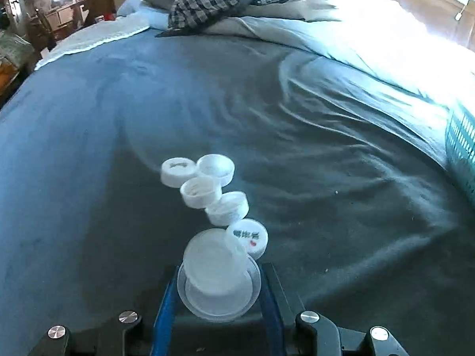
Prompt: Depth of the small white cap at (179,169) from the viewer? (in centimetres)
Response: Depth: 20 centimetres.

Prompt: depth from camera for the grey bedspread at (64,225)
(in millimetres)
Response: Roughly 184 millimetres from the viewpoint.

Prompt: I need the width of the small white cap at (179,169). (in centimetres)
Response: Roughly 3 centimetres.

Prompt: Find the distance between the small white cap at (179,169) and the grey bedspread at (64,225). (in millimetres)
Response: approx 113 millimetres

